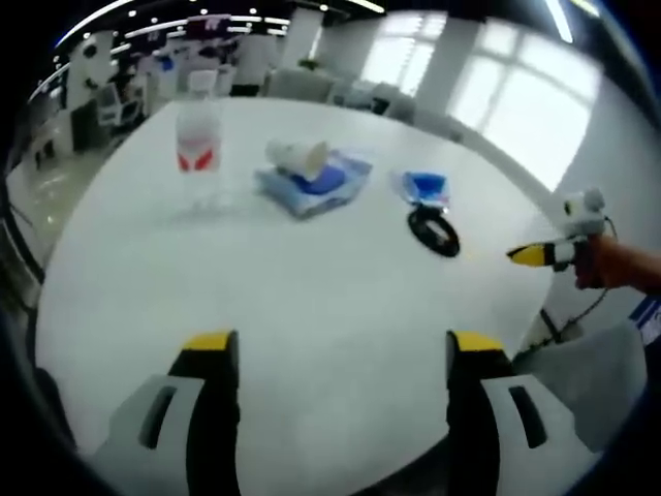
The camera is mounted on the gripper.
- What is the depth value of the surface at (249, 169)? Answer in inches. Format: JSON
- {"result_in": 14}
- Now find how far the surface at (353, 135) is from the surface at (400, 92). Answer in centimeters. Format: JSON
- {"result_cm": 250}
